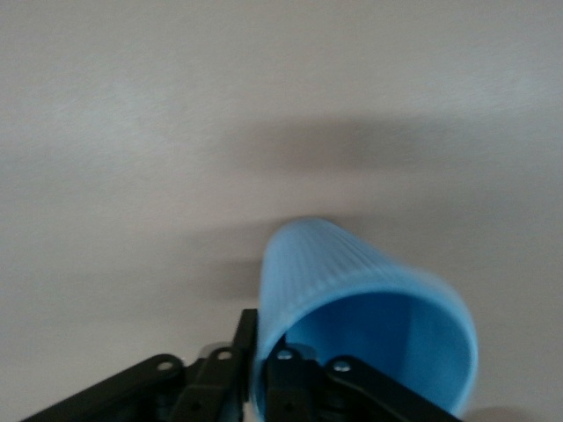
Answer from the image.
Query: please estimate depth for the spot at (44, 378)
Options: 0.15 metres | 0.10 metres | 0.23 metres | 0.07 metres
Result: 0.23 metres
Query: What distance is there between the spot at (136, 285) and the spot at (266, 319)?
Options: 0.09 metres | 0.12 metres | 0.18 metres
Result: 0.12 metres
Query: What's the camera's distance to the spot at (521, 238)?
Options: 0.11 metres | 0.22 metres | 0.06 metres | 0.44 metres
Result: 0.22 metres
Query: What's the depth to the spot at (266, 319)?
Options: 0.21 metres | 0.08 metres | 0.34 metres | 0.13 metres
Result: 0.13 metres
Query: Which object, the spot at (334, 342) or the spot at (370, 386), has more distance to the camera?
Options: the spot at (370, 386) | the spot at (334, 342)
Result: the spot at (334, 342)
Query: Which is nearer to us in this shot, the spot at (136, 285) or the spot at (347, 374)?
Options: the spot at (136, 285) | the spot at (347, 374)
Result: the spot at (347, 374)
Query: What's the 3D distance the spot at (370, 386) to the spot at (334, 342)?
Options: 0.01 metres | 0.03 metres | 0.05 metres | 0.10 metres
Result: 0.10 metres
